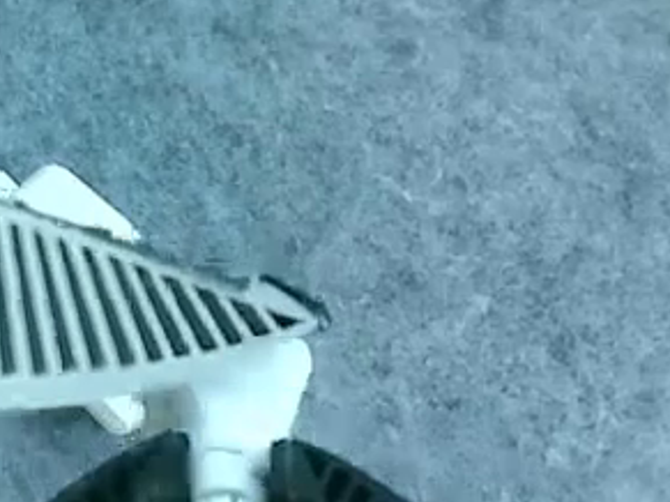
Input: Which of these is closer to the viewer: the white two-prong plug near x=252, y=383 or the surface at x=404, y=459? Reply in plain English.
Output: From the camera's viewpoint, the closer of the white two-prong plug near x=252, y=383 and the surface at x=404, y=459 is the white two-prong plug near x=252, y=383.
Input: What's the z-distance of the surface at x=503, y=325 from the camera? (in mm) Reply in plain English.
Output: The depth of the surface at x=503, y=325 is 227 mm.
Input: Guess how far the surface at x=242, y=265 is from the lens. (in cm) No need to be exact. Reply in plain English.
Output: The surface at x=242, y=265 sits 22 cm from the camera.
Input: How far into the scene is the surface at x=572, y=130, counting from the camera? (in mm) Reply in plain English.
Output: The depth of the surface at x=572, y=130 is 237 mm.
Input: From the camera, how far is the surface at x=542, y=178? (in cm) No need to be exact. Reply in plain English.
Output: From where the picture was taken, the surface at x=542, y=178 is about 23 cm away.
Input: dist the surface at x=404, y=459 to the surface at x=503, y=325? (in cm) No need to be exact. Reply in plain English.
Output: The Euclidean distance from the surface at x=404, y=459 to the surface at x=503, y=325 measures 4 cm.
